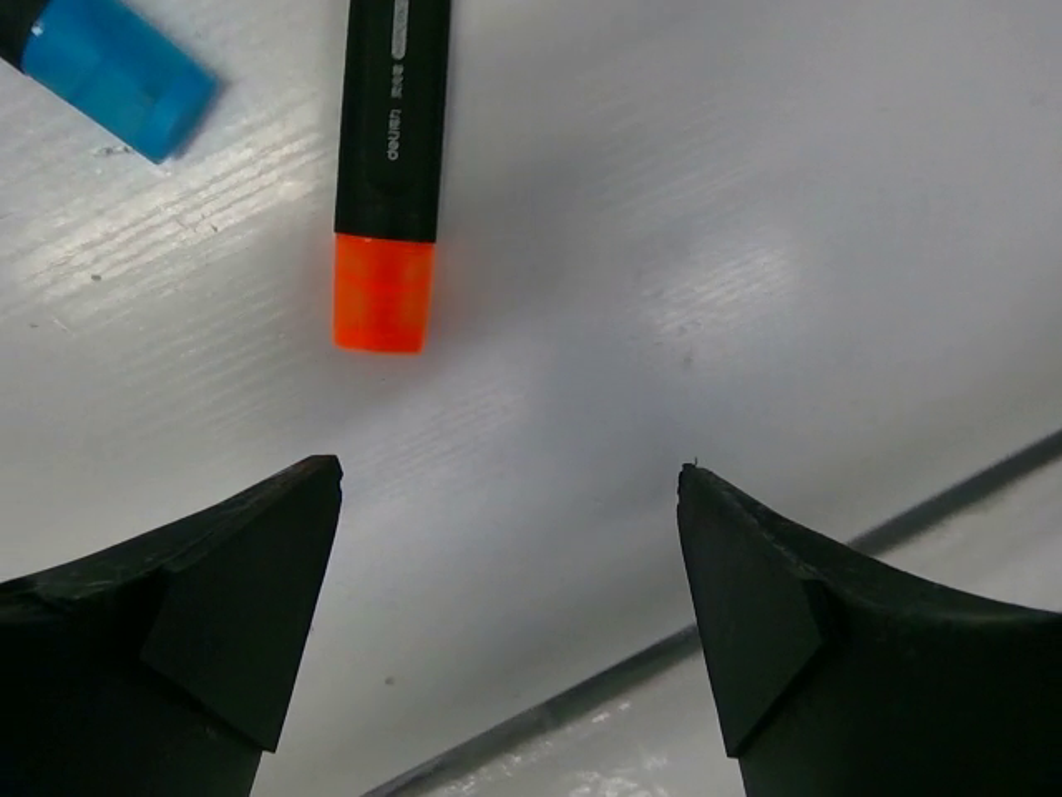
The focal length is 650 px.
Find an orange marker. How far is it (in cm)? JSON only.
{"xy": [395, 37], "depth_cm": 15.9}
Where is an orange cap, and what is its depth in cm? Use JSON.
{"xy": [382, 274], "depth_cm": 17.6}
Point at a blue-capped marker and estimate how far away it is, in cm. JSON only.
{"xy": [90, 50], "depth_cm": 14.6}
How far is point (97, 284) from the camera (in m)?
0.175
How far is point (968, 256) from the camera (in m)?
0.231
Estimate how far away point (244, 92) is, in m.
0.167
